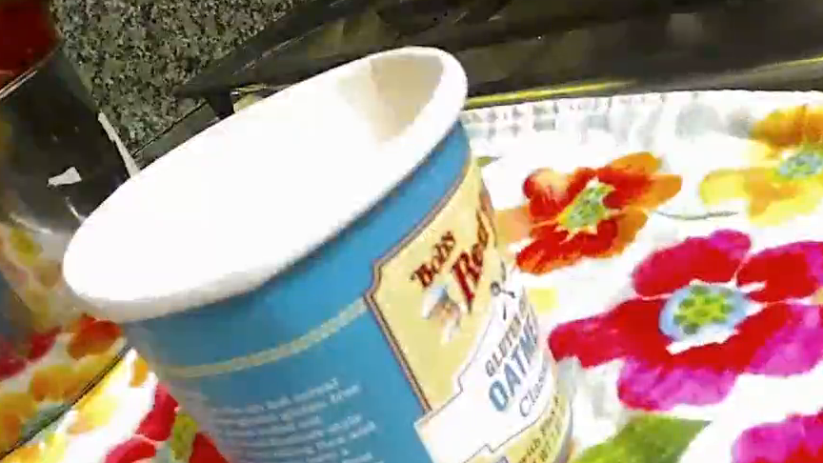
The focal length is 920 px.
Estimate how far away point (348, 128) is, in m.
0.207
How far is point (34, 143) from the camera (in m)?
0.305
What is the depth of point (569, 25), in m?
0.410
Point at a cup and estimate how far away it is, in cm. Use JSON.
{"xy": [305, 273], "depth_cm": 14.6}
